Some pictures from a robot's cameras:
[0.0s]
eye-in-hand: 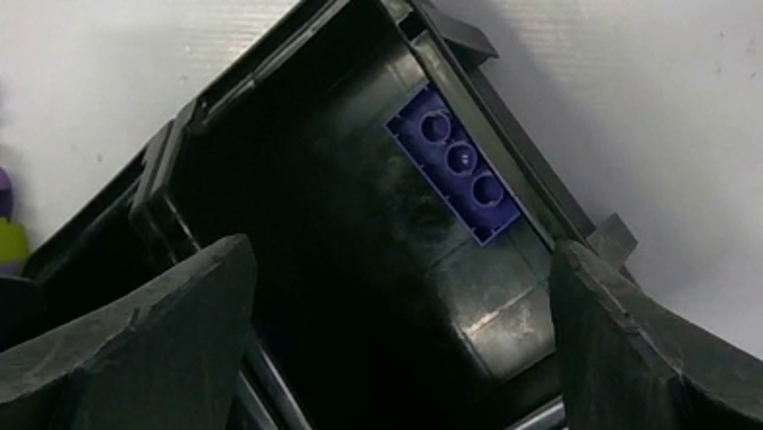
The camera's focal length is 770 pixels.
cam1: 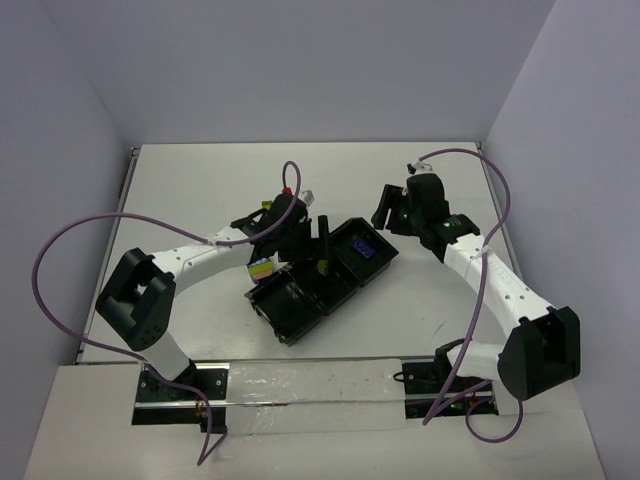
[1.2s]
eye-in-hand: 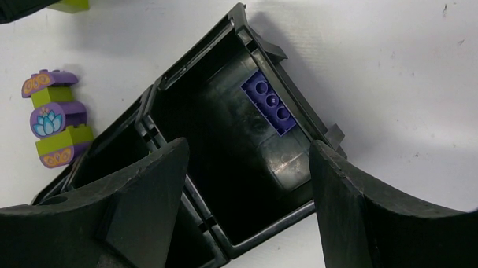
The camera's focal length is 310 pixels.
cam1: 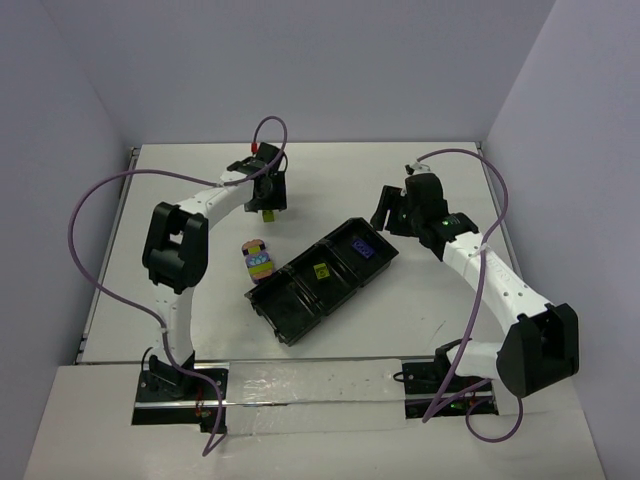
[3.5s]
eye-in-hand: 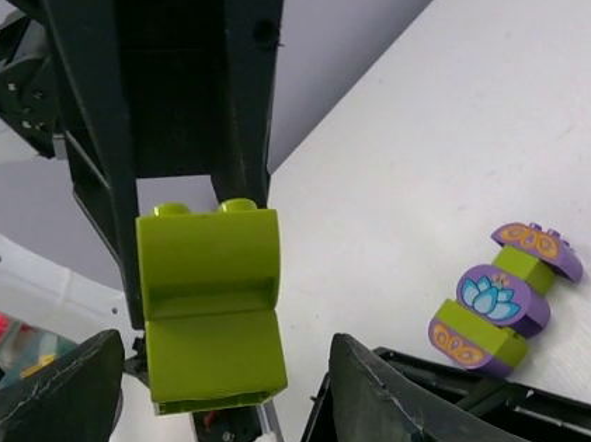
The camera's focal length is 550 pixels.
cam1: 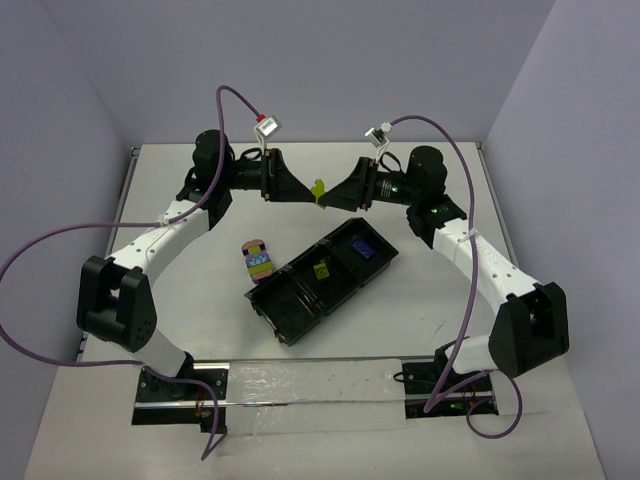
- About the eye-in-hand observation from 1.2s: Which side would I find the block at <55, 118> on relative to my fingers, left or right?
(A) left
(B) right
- (A) left
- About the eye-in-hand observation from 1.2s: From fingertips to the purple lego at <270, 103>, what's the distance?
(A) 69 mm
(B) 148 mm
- (B) 148 mm
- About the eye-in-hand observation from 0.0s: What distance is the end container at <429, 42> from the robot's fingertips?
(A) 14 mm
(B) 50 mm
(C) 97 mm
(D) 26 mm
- (C) 97 mm
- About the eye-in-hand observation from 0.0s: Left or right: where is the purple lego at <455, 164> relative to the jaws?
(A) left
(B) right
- (B) right
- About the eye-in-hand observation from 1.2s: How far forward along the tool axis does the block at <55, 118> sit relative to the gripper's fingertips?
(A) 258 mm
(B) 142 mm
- (B) 142 mm
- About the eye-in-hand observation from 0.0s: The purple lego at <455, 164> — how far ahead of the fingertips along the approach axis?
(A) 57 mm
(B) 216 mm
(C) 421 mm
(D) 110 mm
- (D) 110 mm
